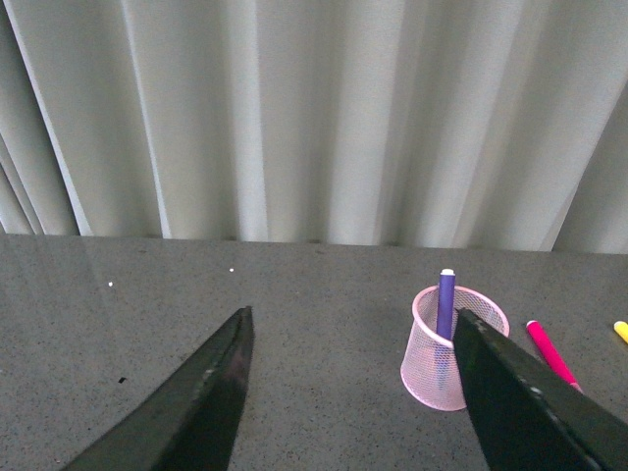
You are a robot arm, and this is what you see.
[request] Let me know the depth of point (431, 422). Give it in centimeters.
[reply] I'd estimate 37.9 cm.
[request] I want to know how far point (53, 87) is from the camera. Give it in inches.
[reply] About 19.8 in.
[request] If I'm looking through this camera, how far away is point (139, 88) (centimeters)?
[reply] The depth is 50.5 cm.
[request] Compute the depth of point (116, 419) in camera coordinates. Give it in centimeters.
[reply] Around 36.6 cm.
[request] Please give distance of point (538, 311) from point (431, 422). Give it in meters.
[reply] Approximately 0.261 m.
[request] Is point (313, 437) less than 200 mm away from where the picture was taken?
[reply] nope
